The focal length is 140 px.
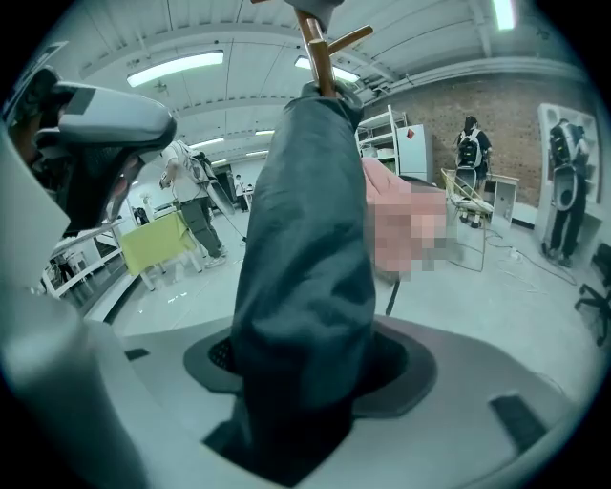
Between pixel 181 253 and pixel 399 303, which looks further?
pixel 181 253

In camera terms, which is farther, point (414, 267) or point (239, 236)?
point (239, 236)

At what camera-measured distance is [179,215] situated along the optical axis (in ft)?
3.931

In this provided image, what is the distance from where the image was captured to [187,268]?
5.185ft

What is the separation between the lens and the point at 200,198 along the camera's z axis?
47.35 inches

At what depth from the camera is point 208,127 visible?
2.740m

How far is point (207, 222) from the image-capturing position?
1366 millimetres

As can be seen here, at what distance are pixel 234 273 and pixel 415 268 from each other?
1582 millimetres

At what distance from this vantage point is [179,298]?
1027 mm

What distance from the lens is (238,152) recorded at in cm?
462.7

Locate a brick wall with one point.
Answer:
(495, 114)

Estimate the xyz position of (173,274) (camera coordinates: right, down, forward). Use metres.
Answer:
(-1.750, 0.422, 1.478)

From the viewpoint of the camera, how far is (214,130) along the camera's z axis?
2997mm

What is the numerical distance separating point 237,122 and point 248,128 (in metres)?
0.613

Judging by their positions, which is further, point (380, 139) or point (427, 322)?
point (380, 139)

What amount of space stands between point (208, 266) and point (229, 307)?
85.8 cm

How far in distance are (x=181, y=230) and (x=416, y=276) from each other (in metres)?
2.095

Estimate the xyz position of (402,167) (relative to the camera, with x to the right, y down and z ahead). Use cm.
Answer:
(173.8, -135.6, 215.1)
